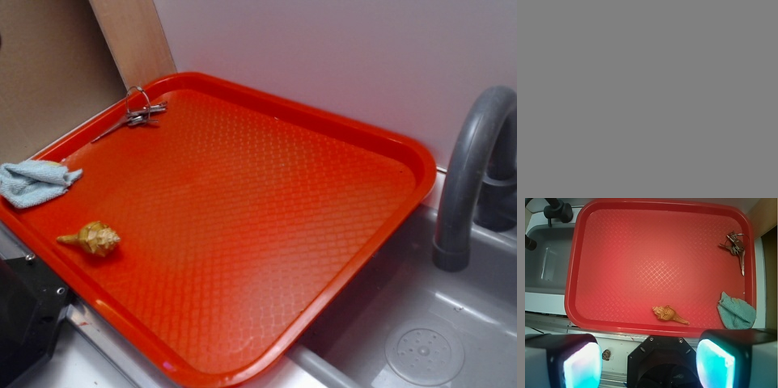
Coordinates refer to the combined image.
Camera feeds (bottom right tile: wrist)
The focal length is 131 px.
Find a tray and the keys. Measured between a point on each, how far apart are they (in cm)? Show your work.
Tray: pixel (570, 276), depth ~ 29.4 cm
Keys: pixel (735, 247), depth ~ 27.9 cm
Offset in the image plane ~ 38.0 cm
Depth offset = 29.4 - 27.9 = 1.5 cm
Distance = sqrt(offset in the image plane**2 + depth offset**2) = sqrt(38.0**2 + 1.5**2) = 38.0 cm
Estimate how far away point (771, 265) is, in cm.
26.1
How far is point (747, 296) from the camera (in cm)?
27.0
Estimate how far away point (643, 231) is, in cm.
30.7
